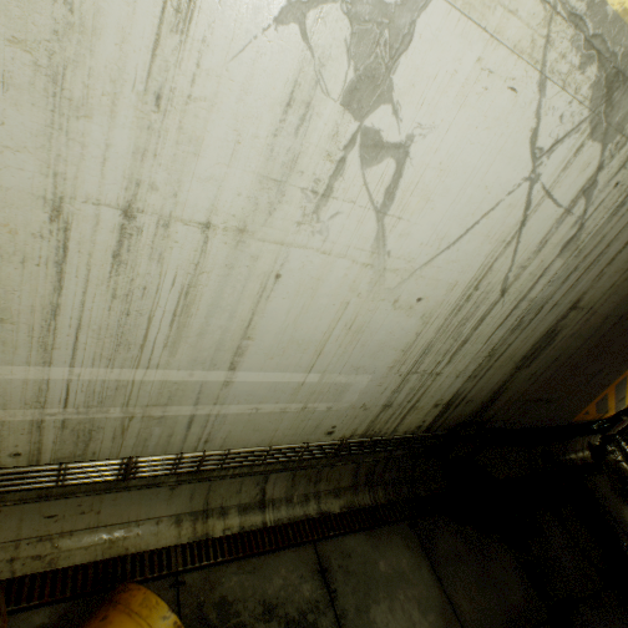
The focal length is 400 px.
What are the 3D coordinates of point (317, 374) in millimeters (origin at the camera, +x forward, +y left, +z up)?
(3757, -36, -555)

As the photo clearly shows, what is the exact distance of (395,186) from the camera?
2.66 m

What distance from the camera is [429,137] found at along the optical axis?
2494mm

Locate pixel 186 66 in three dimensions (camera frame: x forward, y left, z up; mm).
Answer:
(1841, 596, 1163)

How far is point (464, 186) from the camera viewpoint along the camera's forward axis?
2.85 meters

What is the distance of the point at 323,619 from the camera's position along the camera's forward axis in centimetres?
414

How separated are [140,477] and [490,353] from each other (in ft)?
12.8

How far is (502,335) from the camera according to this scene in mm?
4461

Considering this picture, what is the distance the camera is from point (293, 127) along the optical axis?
7.16 ft

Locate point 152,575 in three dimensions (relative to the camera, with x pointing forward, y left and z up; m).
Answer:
(3.86, 1.47, -2.38)

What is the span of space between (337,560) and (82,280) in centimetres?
406

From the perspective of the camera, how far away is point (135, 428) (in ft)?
11.2

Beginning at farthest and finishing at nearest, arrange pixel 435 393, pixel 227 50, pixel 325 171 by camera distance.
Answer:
pixel 435 393 → pixel 325 171 → pixel 227 50

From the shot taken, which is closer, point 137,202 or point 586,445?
point 137,202

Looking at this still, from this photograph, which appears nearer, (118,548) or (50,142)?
(50,142)

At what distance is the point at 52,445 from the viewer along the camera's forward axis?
10.5 feet

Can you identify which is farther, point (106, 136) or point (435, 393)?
point (435, 393)

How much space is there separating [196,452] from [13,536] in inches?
61.7

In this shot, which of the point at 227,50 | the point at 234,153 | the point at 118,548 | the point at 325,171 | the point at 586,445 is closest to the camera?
the point at 227,50

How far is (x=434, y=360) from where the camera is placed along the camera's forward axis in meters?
4.31

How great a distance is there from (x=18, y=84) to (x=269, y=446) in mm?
3586

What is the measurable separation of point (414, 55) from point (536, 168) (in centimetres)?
148

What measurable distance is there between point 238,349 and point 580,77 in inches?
123
